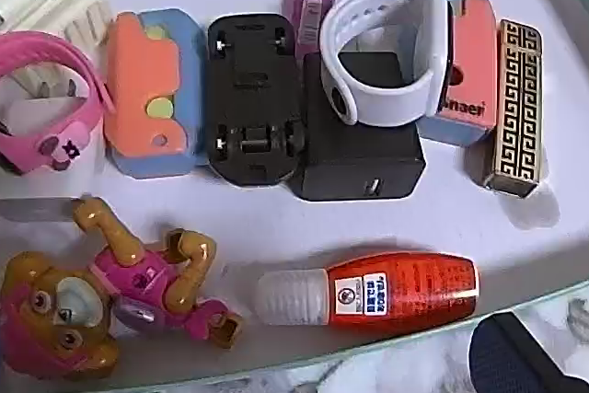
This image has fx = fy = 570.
- how far and which way, in camera directions (left/right, up/down, forward/back), is the orange glue bottle at (391,291) from the white watch at (416,5)?
[A] 0.7 inches left / 4.0 inches up / 1.0 inches back [B] 0.7 inches left / 4.0 inches down / 1.0 inches back
- B
- Can you confirm whether the orange glue bottle is narrower than 0.4 inches?
[A] Yes [B] No
- B
